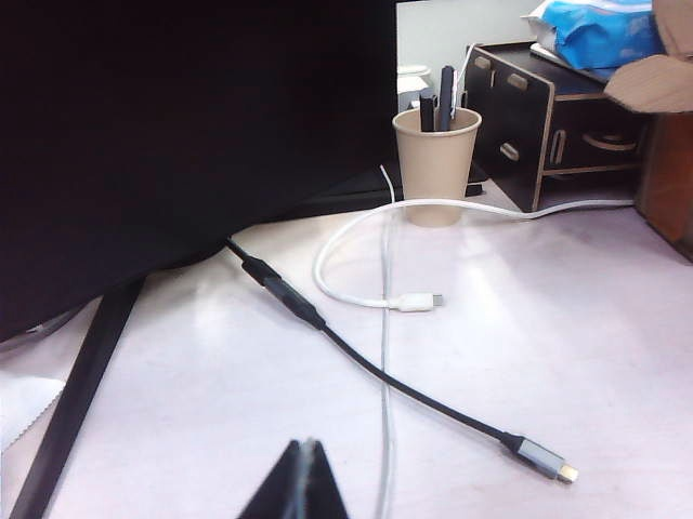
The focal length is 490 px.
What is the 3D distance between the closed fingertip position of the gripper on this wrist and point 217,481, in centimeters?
18.1

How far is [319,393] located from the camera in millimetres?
295

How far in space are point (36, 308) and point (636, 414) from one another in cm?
34.6

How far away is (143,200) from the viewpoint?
310 mm

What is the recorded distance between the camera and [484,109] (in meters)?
0.526

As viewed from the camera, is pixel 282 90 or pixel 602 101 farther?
pixel 602 101

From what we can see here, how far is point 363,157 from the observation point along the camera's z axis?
437mm

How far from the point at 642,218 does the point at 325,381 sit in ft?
1.089

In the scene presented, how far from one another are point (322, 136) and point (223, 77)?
0.099m

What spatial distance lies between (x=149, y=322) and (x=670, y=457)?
33.3cm

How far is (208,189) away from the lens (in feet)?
1.115

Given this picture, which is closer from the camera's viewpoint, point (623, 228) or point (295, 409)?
point (295, 409)

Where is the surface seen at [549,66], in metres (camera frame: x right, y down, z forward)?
(0.183, -0.183, 0.465)

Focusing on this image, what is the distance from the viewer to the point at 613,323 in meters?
0.331

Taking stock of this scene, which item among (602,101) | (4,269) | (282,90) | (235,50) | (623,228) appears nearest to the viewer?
(4,269)

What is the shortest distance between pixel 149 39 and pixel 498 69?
1.094 ft

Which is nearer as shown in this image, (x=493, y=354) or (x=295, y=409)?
(x=295, y=409)

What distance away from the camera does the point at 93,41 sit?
0.837 ft

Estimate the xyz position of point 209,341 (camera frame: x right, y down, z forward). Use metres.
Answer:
(-0.101, 0.056, 0.340)

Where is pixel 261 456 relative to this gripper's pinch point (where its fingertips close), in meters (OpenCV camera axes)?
(-0.040, 0.066, 0.165)

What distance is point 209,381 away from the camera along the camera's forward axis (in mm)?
308

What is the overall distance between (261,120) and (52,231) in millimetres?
150

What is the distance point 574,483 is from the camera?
0.237 meters

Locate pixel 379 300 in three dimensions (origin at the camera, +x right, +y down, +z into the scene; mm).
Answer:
(18, 29, 360)

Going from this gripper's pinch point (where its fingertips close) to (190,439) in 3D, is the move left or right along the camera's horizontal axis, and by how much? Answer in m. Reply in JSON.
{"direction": "left", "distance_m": 0.082}

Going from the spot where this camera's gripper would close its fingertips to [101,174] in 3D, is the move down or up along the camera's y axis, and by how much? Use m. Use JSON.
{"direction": "up", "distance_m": 0.088}

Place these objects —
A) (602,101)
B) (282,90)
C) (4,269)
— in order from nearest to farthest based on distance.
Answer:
(4,269), (282,90), (602,101)
